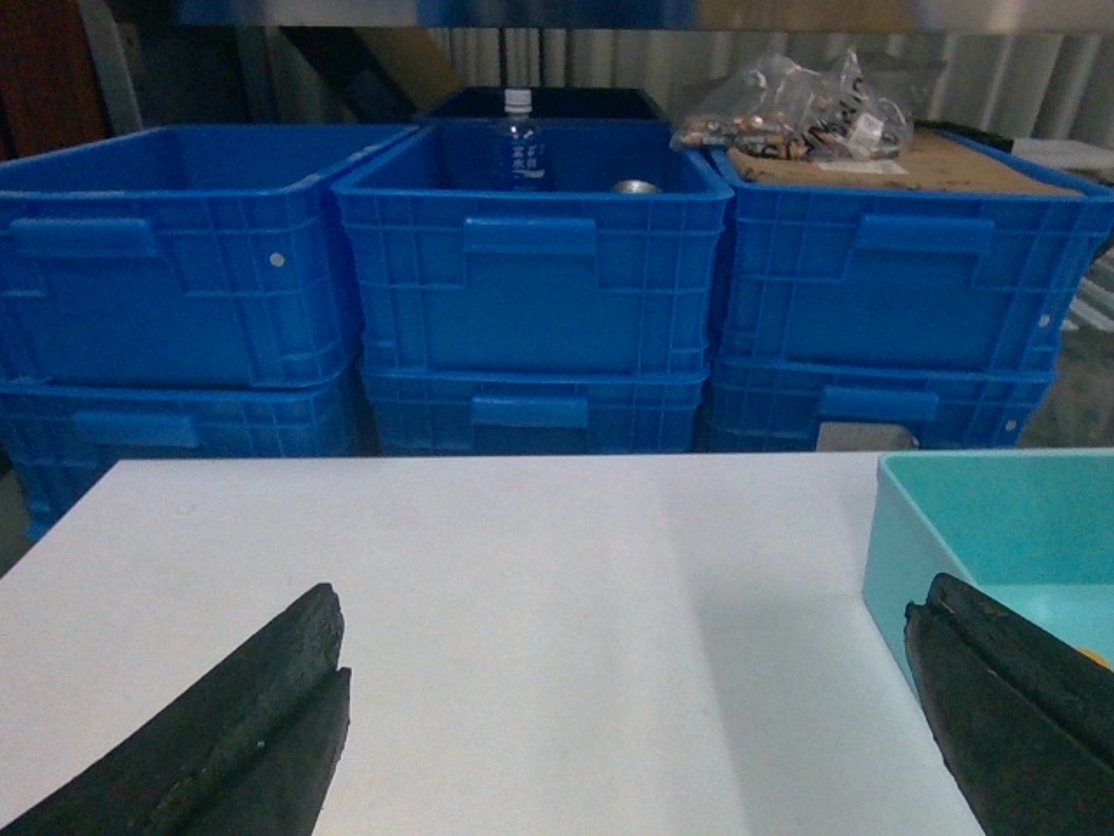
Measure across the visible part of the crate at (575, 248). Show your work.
True span ≈ 29.1 cm
Edges: (353, 246), (713, 250)
Span in the image = √((713 − 353)² + (250 − 246)²) = 360 px
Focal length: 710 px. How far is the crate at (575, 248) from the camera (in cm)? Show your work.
Distance from the camera = focal length × true span ÷ span in the image = 710 × 29.1 ÷ 360 = 57.4 cm
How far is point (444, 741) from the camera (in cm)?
36.2
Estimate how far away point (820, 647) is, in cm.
41.7
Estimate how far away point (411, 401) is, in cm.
63.7
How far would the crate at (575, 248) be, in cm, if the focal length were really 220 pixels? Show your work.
Distance from the camera = focal length × true span ÷ span in the image = 220 × 29.1 ÷ 360 = 17.8 cm
